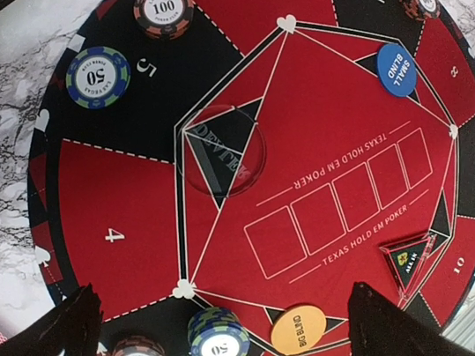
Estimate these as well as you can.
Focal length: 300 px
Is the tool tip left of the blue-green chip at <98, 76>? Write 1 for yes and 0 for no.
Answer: 0
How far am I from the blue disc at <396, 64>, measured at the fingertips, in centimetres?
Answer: 23.6 centimetres.
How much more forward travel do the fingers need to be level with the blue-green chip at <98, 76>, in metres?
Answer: 0.110 metres.
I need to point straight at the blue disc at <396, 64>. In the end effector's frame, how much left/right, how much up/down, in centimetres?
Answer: Right by 15.1 centimetres, then up by 6.3 centimetres.
